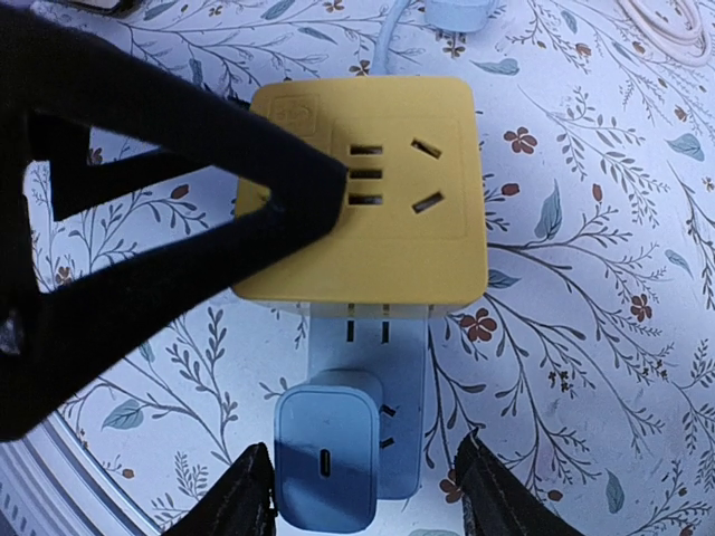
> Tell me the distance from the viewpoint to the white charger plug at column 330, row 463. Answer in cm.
approximately 9.0 cm
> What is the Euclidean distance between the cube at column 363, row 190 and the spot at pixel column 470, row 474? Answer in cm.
approximately 7.3 cm
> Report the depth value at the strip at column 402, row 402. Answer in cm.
approximately 13.0 cm
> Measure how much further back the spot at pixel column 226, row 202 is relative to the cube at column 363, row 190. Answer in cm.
approximately 9.7 cm
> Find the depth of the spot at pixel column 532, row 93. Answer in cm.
approximately 18.0 cm
